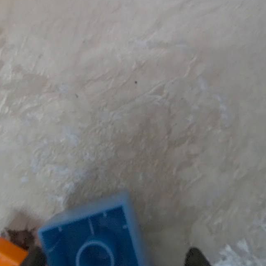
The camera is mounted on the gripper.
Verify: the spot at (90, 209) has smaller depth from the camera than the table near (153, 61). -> Yes
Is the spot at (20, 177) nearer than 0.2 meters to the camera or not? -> Yes
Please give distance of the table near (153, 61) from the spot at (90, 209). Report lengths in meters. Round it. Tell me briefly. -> Measured point to point, the table near (153, 61) and the spot at (90, 209) are 0.06 meters apart.
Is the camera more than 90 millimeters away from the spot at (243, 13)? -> Yes
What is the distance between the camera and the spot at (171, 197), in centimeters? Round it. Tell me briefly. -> In this image, the depth of the spot at (171, 197) is roughly 12 centimeters.
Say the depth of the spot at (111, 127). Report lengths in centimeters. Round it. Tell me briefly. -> The distance from the camera to the spot at (111, 127) is 12 centimeters.
